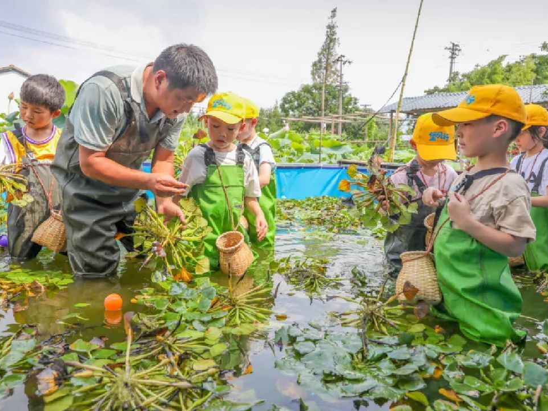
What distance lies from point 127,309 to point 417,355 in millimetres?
1675

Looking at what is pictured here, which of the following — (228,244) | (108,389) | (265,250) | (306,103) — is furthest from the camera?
(306,103)

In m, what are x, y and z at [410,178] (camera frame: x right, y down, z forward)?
(1.01, -0.20, 3.15)

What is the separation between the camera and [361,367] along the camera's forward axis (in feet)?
6.03

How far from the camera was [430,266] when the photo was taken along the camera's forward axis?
2410 mm

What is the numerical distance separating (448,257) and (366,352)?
27.9 inches

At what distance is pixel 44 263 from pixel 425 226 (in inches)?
120

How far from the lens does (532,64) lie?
117ft

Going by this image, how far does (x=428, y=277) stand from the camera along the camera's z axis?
2.37m

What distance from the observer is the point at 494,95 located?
2.15m

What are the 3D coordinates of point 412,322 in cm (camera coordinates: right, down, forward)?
(79, 67, 244)

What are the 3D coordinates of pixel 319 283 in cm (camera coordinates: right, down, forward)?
(34, 59, 321)

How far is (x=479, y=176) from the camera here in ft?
7.37

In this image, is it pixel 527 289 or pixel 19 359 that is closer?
pixel 19 359

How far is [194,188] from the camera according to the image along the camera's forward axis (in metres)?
3.33

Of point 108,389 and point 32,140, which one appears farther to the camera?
point 32,140

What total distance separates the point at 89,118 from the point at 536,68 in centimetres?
4223

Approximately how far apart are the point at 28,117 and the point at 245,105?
67.1 inches

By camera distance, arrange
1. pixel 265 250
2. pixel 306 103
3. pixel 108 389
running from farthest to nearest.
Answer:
1. pixel 306 103
2. pixel 265 250
3. pixel 108 389

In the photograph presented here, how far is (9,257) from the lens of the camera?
3.67 meters

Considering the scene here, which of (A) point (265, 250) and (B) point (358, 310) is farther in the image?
(A) point (265, 250)

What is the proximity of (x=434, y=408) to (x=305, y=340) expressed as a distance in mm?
709

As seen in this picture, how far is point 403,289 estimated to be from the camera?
2266mm
